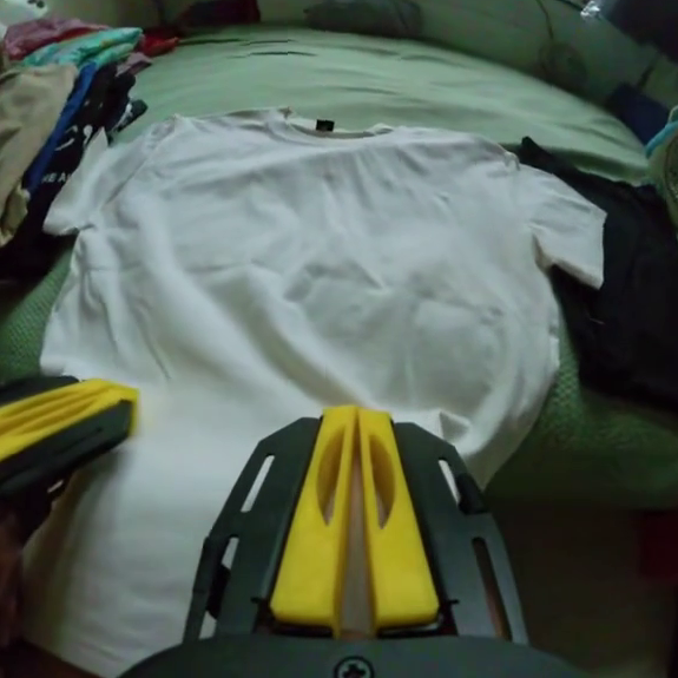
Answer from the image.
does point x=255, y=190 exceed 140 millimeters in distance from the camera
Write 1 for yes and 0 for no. 1
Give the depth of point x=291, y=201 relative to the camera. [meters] 0.338 meters
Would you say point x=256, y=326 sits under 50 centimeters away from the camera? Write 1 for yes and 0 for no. 1
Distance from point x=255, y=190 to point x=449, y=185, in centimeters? 22.2 centimeters
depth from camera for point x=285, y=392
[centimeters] 23.0 centimeters
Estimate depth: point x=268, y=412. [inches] 8.7 inches
